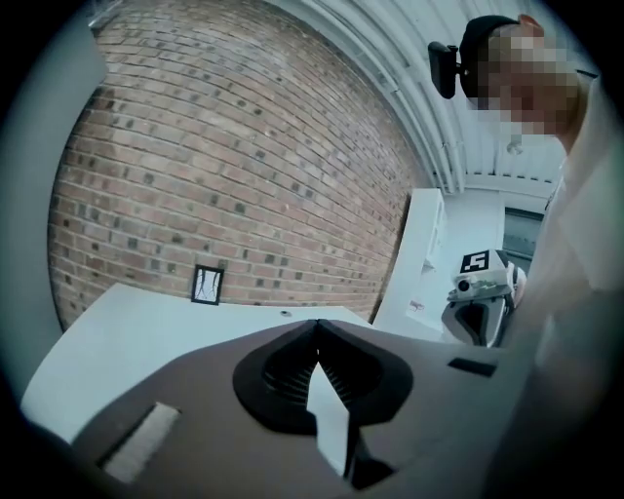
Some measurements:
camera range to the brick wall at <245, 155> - 498 mm.
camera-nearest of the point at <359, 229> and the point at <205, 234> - The point at <205, 234>.
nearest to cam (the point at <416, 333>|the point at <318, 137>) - The point at <318, 137>.
